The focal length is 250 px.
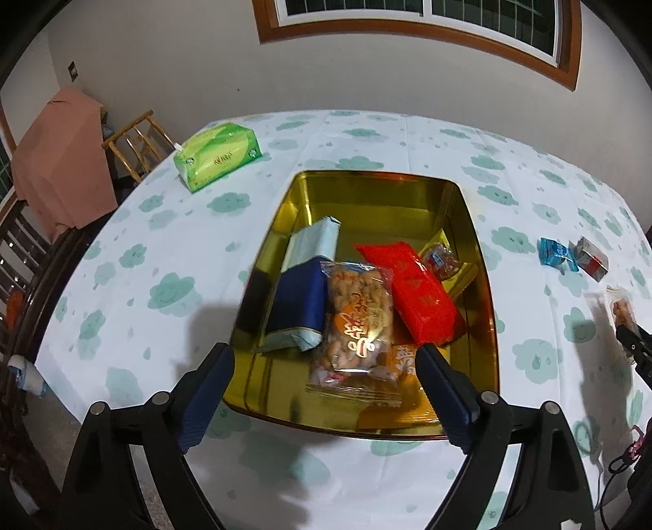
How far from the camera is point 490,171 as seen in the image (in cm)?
31.7

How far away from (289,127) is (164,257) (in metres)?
0.358

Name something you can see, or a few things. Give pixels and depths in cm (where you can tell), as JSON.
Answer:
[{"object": "red packet", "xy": [415, 293], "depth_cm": 17.9}, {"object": "open gold tin", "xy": [367, 191], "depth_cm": 25.8}, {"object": "wooden chair", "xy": [134, 143], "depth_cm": 105.0}, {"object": "blue-and-pale packet", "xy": [301, 293], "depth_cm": 18.0}, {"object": "pink cloth", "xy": [61, 163]}, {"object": "small wrapped sweet", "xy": [442, 260], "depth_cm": 19.5}]

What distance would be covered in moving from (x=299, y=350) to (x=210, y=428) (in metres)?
0.101

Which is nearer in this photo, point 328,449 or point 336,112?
point 328,449

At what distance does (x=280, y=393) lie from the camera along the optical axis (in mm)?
175

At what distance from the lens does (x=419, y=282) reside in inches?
7.40

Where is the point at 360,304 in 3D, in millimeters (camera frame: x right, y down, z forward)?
(22, 17, 154)

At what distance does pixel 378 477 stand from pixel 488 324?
131 mm

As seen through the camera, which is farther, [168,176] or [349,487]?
[168,176]

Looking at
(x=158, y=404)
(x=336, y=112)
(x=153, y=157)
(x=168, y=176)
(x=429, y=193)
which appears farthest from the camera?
(x=153, y=157)

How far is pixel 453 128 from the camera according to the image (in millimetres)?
418

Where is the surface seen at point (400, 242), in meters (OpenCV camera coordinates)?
(0.072, -0.033, 0.231)

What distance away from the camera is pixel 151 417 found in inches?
2.15

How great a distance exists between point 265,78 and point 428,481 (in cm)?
142.5

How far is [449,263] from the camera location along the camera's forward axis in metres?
0.192

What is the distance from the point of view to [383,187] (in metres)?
0.250

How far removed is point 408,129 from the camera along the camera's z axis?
40.7cm
